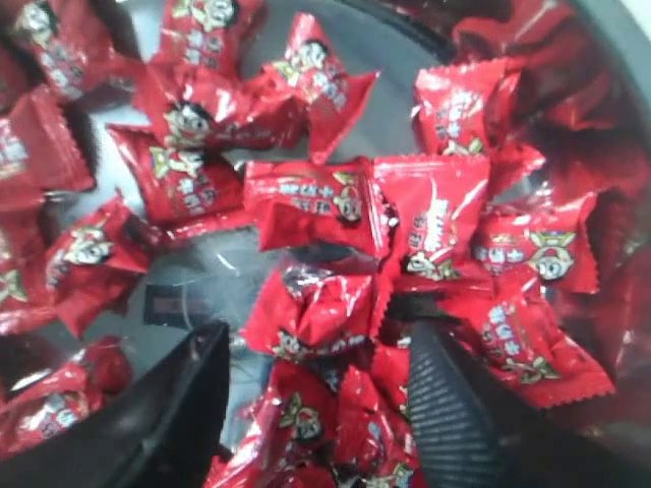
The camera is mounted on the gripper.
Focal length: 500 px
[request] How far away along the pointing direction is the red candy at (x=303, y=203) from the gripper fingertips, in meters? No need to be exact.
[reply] 0.02 m
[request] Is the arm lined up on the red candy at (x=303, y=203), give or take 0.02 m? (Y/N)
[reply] N
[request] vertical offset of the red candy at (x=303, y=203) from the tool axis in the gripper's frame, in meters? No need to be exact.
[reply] up by 0.03 m
